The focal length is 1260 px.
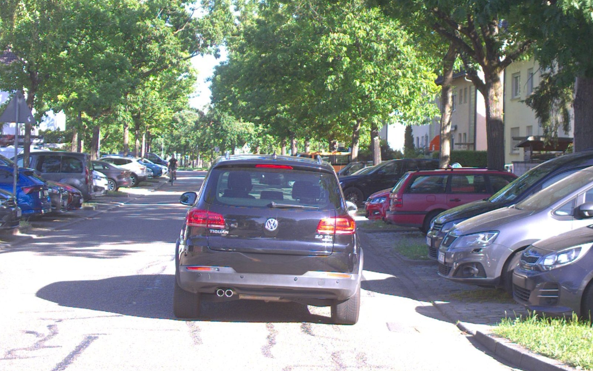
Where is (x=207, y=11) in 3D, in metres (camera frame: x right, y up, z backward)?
(-4.07, 7.90, -57.82)

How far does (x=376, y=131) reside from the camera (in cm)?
6530

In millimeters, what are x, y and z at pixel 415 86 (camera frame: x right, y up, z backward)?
(5066, 4195, -54009)

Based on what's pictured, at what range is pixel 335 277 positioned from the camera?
11.4 metres

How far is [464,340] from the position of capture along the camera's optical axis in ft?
40.6

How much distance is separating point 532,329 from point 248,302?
263 cm

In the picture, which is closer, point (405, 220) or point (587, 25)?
point (587, 25)

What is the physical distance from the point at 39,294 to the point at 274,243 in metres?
4.69

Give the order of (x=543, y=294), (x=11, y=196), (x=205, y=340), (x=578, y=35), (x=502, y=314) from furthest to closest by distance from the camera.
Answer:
1. (x=11, y=196)
2. (x=578, y=35)
3. (x=502, y=314)
4. (x=543, y=294)
5. (x=205, y=340)

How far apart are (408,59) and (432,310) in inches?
1759

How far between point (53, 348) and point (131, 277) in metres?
6.46

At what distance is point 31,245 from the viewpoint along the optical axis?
24987 mm

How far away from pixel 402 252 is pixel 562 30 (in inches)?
228

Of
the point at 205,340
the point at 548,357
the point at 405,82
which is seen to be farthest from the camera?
the point at 405,82

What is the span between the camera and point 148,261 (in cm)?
1985

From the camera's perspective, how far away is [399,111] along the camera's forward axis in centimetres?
5643

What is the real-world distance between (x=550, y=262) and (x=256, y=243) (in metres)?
3.23

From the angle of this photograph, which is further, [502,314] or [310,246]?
[502,314]

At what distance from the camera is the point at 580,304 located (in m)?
12.3

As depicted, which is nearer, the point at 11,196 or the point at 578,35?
the point at 578,35

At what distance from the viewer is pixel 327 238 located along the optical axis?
37.6ft

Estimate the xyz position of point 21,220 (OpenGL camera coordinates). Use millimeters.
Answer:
(-5380, -683, -24667)

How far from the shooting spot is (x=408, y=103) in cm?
5546
